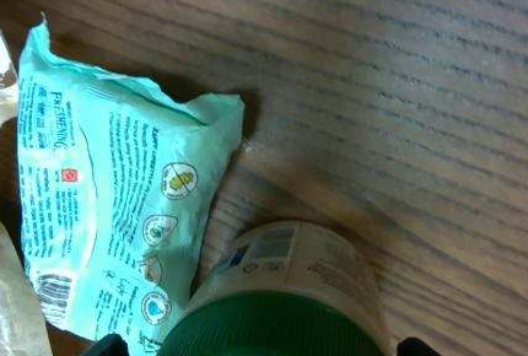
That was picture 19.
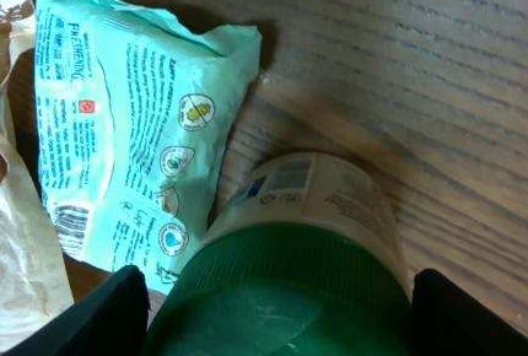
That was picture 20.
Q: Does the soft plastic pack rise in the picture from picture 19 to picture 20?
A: yes
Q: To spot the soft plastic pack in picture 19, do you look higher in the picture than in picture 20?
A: no
